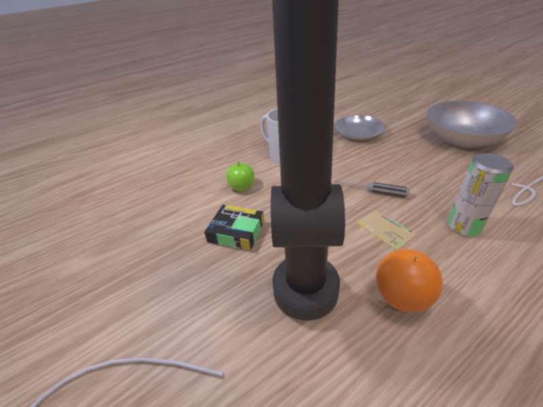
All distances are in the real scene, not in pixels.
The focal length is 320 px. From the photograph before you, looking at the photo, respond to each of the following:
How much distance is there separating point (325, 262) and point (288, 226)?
0.319ft

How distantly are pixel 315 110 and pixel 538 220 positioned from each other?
51.1 cm

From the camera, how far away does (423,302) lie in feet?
1.289

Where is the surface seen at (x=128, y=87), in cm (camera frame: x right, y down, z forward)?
(-55.4, -45.1, 122.9)

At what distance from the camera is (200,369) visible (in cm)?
38.9

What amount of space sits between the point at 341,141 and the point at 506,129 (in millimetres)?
367

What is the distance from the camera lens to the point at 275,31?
0.893ft

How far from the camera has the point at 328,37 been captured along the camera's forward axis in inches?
10.28

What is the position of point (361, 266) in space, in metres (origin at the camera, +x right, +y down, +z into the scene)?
(0.141, 0.100, 0.498)

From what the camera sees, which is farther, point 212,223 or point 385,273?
point 212,223

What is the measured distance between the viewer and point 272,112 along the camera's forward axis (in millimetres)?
719

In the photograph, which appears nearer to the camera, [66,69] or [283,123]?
[283,123]

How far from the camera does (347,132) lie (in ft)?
2.715

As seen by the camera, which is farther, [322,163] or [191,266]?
[191,266]

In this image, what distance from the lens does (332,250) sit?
528 millimetres

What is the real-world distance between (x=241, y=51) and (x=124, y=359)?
1.458 metres

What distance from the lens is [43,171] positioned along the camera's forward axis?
0.782 meters
